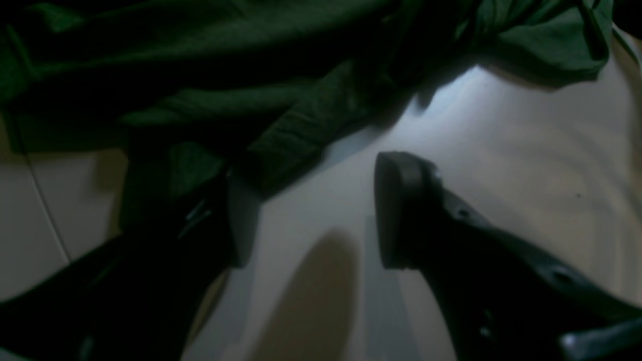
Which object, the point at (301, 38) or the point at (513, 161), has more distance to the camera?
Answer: The point at (513, 161) is more distant.
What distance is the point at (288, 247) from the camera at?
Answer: Its depth is about 124mm.
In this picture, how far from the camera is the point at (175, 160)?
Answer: 111mm from the camera.
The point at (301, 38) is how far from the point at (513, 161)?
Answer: Close to 133mm.
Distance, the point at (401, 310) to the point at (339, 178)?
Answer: Roughly 67mm.
